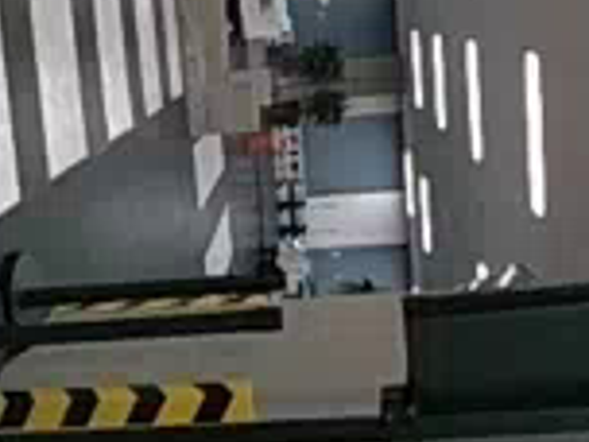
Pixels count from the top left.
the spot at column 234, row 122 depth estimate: 6.66 m
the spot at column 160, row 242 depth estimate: 5.21 m
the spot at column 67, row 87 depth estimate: 3.40 m
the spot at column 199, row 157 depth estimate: 6.99 m
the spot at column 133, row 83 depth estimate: 4.62 m
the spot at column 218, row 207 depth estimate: 7.99 m
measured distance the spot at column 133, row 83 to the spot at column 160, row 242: 1.08 m
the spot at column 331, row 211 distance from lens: 13.17 m
